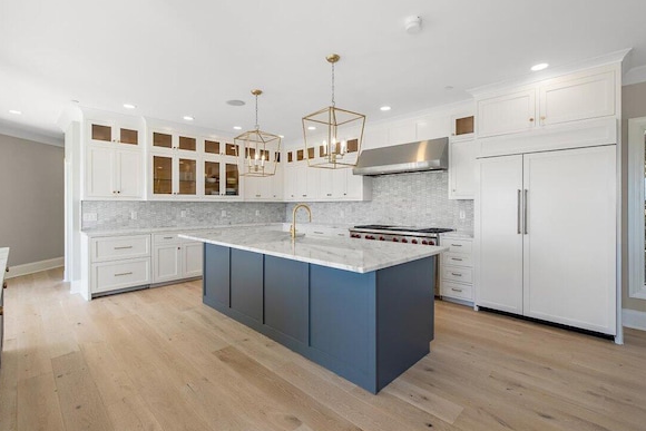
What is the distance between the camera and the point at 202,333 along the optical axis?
122 inches

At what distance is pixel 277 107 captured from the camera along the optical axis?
14.1 feet

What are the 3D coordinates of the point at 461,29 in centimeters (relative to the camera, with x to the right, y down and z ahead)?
(105, -141, 241)

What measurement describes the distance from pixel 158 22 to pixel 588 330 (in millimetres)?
4530

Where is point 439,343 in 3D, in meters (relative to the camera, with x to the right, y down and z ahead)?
(1.05, 1.16, 2.88)

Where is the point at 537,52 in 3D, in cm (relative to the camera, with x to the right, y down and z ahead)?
(188, -142, 280)

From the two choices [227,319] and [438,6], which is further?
[227,319]

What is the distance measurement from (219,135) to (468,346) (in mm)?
4925

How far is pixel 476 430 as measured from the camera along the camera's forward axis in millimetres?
1780

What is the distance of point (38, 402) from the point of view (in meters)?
2.02

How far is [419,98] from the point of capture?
13.0ft

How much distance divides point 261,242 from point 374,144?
2.85 metres

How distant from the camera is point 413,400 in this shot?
2.05 m

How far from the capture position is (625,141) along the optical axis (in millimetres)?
3266

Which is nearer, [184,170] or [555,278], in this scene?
[555,278]

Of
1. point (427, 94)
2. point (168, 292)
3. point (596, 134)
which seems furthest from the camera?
point (168, 292)

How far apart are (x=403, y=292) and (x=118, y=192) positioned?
426 centimetres

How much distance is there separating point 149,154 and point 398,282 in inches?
169

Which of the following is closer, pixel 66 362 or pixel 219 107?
pixel 66 362

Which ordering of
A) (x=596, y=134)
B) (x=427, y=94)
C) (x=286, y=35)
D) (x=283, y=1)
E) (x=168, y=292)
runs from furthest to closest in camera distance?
(x=168, y=292)
(x=427, y=94)
(x=596, y=134)
(x=286, y=35)
(x=283, y=1)

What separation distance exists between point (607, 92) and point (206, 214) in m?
5.66

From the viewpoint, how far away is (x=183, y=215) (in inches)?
217

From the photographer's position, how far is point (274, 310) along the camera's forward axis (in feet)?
9.48
